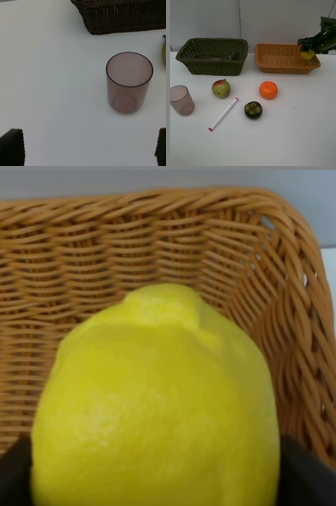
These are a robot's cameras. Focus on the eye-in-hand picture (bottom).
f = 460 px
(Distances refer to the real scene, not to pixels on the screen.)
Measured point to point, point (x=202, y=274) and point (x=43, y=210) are 0.078 metres apart.
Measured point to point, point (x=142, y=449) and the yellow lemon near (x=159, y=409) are 0.008 metres apart.
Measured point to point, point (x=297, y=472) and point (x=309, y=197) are 0.162 metres apart.
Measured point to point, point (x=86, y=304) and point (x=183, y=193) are 0.076 metres apart.
